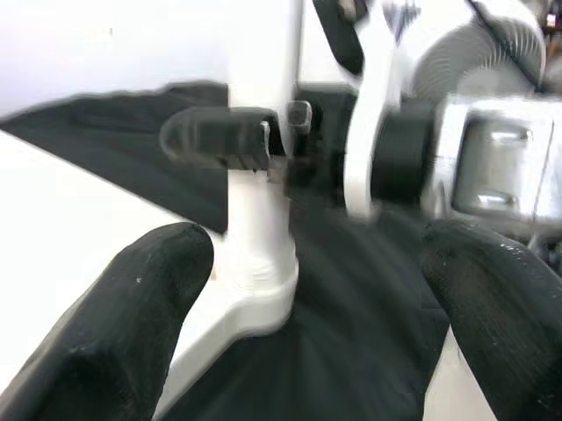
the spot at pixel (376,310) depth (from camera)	268 mm
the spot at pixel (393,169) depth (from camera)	141 mm
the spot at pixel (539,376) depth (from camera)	59 mm
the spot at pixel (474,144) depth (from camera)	127 mm
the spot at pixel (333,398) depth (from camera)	212 mm
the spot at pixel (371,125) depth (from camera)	141 mm
